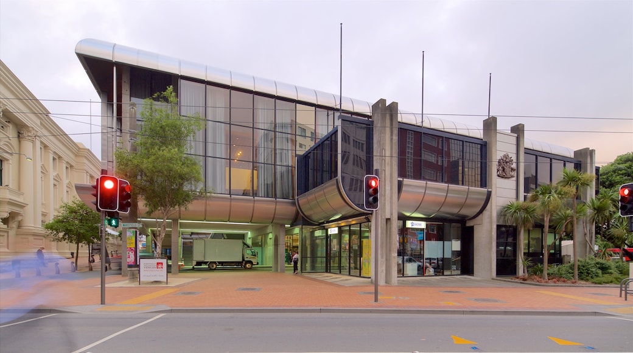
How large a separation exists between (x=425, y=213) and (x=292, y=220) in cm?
1067

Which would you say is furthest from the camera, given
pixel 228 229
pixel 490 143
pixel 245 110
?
pixel 228 229

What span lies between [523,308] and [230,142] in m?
20.2

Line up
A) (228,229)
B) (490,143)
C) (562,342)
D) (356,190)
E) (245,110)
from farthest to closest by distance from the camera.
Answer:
(228,229), (245,110), (490,143), (356,190), (562,342)

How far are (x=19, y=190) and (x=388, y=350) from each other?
129ft

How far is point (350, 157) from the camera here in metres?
18.7

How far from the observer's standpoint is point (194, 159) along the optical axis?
72.3 ft

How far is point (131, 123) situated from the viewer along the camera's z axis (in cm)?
2394

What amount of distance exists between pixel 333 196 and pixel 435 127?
52.9ft

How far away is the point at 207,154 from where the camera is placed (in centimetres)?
2542

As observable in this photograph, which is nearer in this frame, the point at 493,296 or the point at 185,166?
the point at 493,296

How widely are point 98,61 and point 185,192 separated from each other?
1058 centimetres

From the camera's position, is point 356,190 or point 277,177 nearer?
point 356,190

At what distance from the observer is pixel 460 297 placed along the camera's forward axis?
14273mm

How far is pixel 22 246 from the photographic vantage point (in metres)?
5.28

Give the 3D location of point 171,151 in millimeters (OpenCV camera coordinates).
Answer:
(-7094, -1205, 18328)

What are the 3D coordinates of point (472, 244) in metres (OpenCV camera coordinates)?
(9.55, 4.17, 23.03)

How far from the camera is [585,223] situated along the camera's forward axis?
24438 millimetres

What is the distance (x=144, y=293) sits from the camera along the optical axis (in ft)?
48.2

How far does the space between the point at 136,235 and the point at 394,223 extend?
15.0m

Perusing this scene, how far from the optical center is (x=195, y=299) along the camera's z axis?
1321 cm

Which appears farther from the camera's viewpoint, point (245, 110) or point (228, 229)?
point (228, 229)

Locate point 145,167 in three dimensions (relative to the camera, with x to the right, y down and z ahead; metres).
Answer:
(-8.27, -0.46, 18.09)
